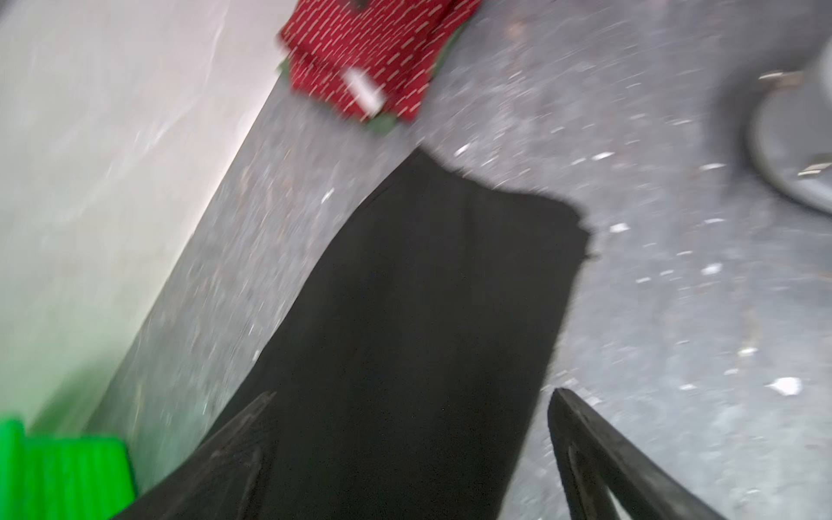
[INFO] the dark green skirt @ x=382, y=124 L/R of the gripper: Left
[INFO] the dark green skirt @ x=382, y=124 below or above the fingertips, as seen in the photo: Above
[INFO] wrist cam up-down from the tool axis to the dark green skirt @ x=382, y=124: 0.06 metres up
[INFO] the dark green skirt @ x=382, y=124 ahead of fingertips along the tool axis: 0.26 metres
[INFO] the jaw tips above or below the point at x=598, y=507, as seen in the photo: Above
